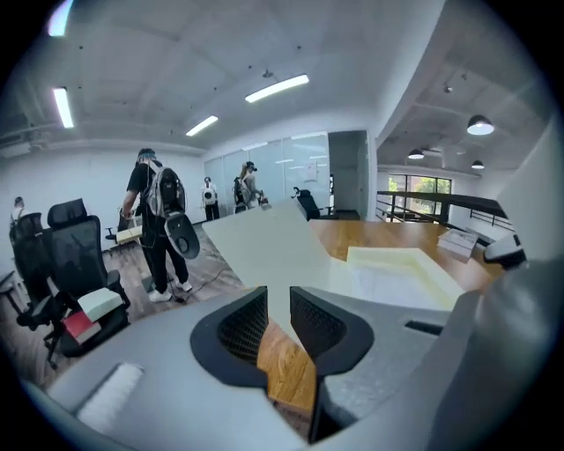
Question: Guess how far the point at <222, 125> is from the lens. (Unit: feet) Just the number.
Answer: 10.9

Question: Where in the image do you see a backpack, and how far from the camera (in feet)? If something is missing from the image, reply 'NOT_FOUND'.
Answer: <167, 192>, 3.2ft

